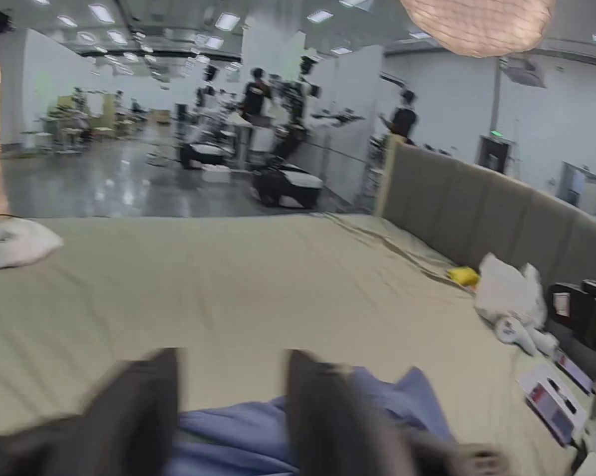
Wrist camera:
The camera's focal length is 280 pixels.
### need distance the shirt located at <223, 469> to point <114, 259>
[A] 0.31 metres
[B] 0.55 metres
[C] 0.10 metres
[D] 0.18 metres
B

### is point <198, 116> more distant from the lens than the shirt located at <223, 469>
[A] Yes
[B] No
A

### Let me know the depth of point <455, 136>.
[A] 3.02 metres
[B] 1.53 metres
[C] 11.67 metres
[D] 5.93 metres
D

